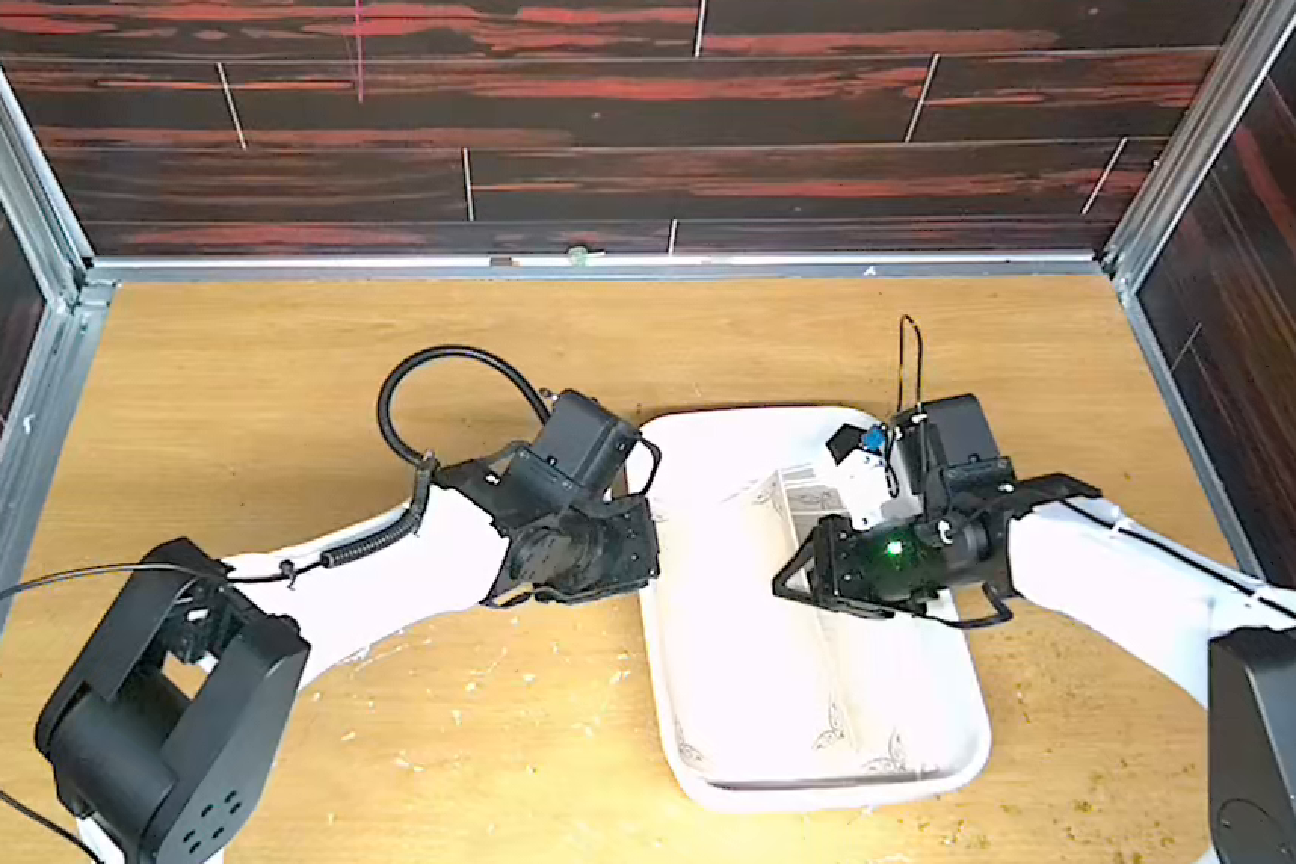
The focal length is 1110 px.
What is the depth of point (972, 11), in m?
0.998
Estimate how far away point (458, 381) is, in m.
0.878
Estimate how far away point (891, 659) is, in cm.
85.9
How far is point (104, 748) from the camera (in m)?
0.496
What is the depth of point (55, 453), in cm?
108.5
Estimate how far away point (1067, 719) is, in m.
0.908
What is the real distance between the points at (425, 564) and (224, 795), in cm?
15.4
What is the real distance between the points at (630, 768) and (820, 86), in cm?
65.3
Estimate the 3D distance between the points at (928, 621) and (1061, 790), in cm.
22.3
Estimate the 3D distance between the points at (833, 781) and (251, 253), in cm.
81.0
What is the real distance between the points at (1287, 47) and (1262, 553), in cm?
46.8
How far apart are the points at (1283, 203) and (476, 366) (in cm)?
75.2
